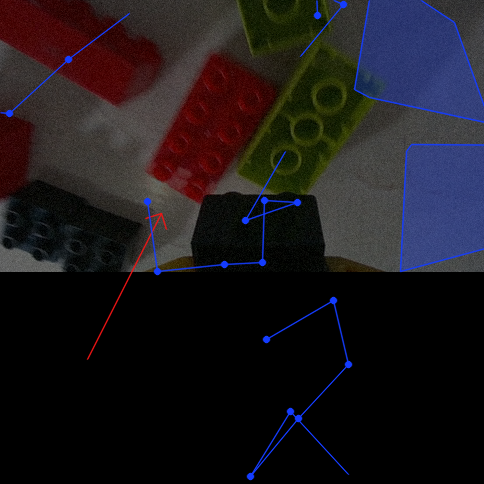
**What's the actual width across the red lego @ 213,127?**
approx. 1.2 inches

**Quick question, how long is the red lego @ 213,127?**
approx. 2.5 inches

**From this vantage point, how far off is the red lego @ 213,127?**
approx. 5.7 inches

